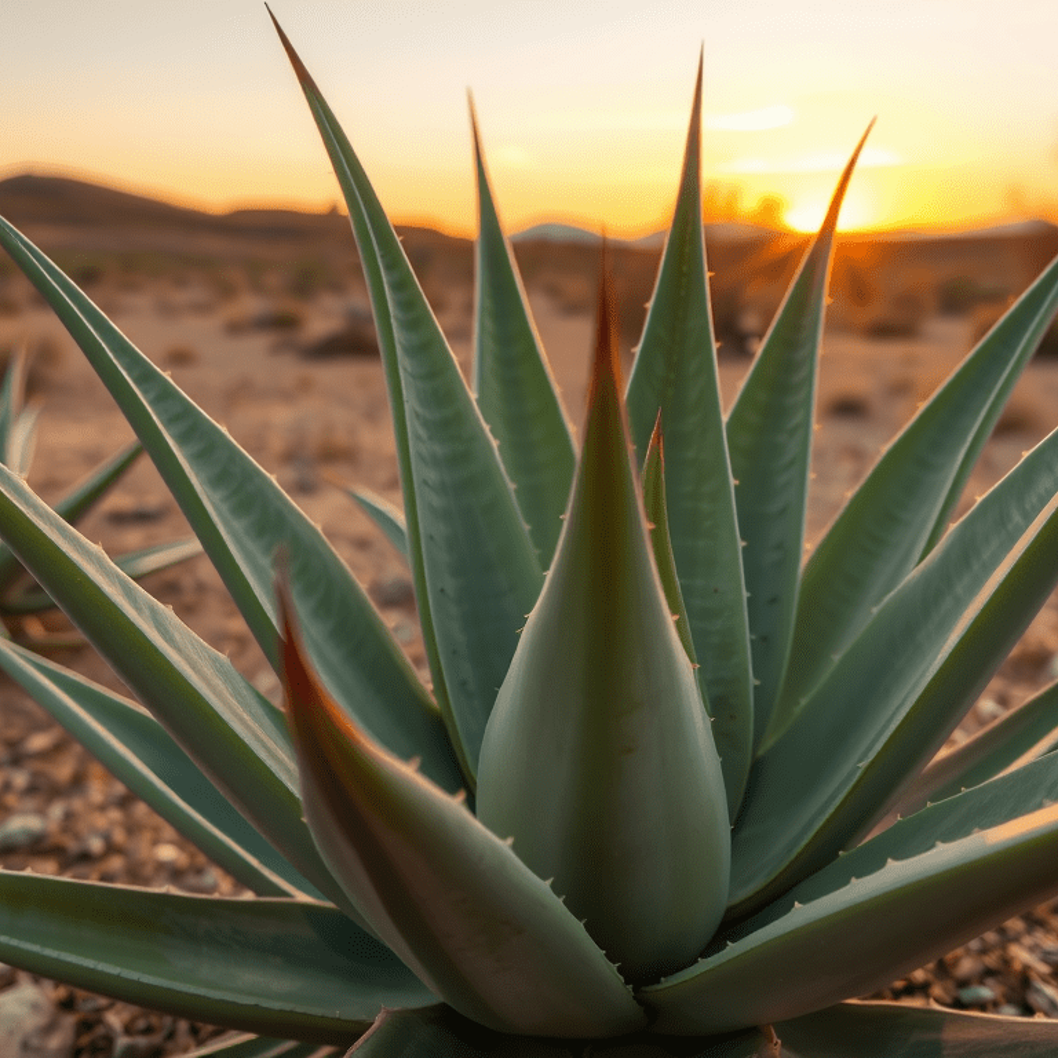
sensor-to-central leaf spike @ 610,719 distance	48 cm
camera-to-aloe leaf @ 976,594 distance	61 cm
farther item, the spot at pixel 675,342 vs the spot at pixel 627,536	the spot at pixel 675,342
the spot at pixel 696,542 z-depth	69 cm
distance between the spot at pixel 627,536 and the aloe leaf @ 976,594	27 cm
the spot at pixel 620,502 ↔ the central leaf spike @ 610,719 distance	11 cm
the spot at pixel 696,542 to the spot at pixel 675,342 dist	13 cm
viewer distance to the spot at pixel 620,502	41 cm
